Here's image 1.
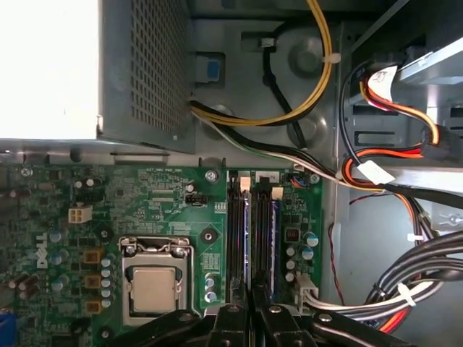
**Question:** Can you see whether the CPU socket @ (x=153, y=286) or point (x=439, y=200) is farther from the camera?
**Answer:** It's the CPU socket @ (x=153, y=286).

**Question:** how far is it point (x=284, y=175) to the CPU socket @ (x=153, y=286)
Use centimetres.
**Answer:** ~12.0 cm

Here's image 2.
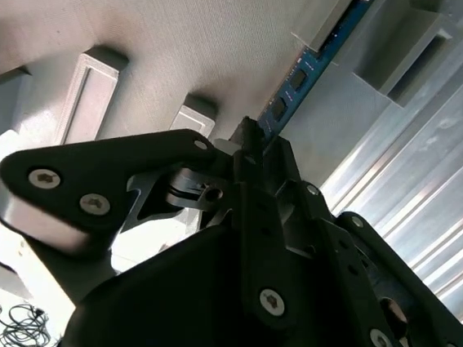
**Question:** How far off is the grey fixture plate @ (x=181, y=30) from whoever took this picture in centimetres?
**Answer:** 14.1 cm, roughly.

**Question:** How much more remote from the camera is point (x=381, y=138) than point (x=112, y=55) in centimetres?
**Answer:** My estimate is 3.0 cm.

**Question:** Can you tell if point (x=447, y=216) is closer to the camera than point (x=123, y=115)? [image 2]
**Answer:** No.

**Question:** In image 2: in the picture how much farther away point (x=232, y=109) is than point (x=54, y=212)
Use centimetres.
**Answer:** Roughly 9.2 cm farther from the camera.

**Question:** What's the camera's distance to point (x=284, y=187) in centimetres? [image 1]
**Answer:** Estimated at 20.3 cm.

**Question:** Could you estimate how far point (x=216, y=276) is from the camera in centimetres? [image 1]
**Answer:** It's roughly 20.5 cm from the lens.

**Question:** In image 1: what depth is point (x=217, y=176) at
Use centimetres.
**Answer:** It's about 20.3 cm away.

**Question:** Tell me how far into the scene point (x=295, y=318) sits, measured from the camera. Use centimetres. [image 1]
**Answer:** The depth is 10.0 cm.

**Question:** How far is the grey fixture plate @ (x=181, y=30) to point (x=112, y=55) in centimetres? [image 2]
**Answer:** Roughly 3.4 cm in a straight line.

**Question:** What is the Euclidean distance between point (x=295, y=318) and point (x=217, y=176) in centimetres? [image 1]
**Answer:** About 11.9 cm, straight-line.

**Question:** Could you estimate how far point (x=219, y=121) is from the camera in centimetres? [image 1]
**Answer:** Point (x=219, y=121) sits about 18.2 cm away.

